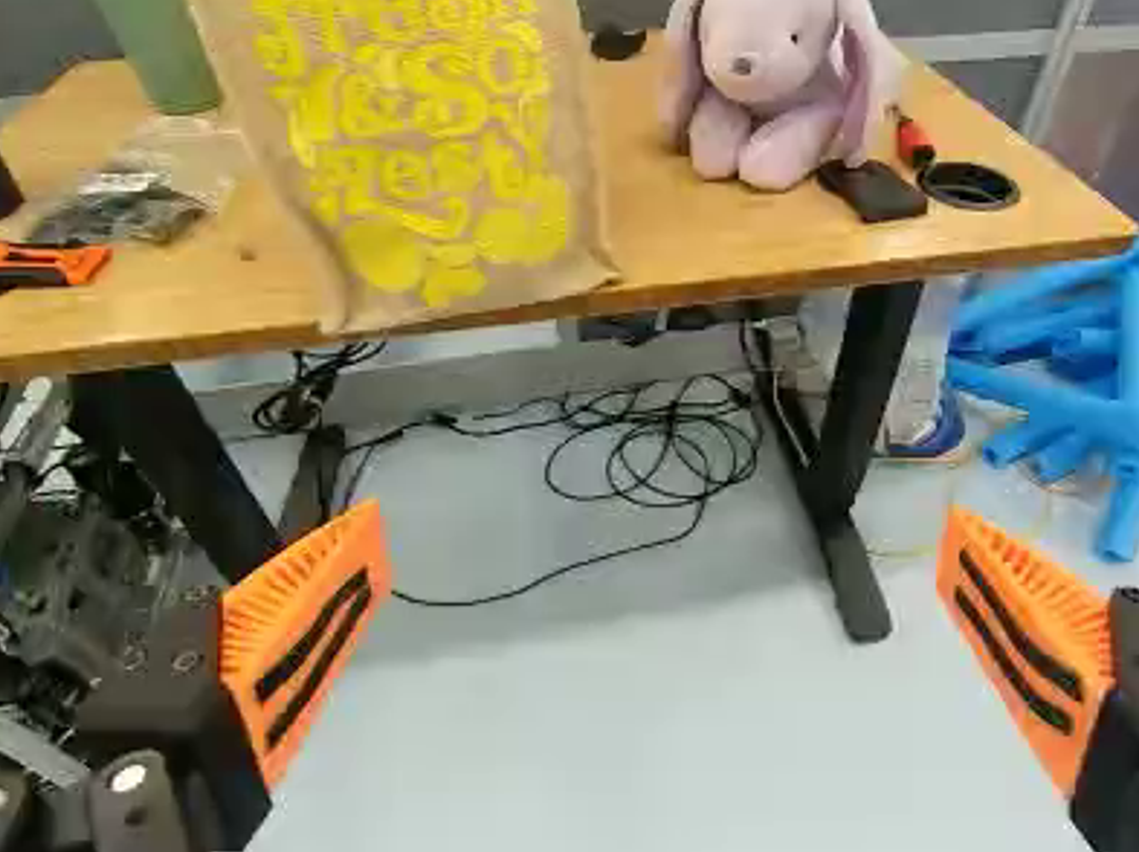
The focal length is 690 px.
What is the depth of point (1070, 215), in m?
0.61
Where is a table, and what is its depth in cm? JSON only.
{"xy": [769, 256], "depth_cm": 55.4}
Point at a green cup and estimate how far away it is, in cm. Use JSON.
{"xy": [149, 13], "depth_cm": 68.0}
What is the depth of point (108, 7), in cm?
67.8
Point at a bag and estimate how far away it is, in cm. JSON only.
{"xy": [404, 7], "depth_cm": 38.3}
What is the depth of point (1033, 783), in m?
0.91
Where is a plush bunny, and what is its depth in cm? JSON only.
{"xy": [775, 68], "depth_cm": 56.0}
